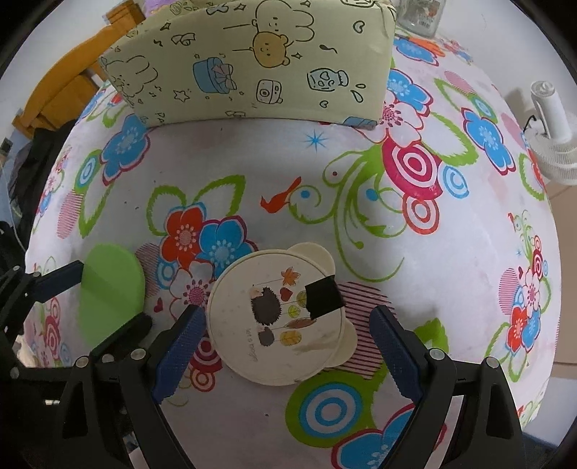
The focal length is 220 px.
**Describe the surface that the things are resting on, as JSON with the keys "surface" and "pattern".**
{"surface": "table with a white covering", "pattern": "colourful flowers, circles and swirls"}

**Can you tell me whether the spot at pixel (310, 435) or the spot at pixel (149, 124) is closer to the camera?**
The spot at pixel (310, 435) is the nearer one.

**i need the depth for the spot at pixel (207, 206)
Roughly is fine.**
Looks like 135 millimetres.

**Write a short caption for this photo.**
Robot gripper above a patterned tabletop

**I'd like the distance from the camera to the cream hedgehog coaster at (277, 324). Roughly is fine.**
It's 108 millimetres away.

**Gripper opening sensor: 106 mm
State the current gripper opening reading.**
106 mm

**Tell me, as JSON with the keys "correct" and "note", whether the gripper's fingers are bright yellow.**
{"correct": false, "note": "The gripper's fingers are black, not bright yellow."}

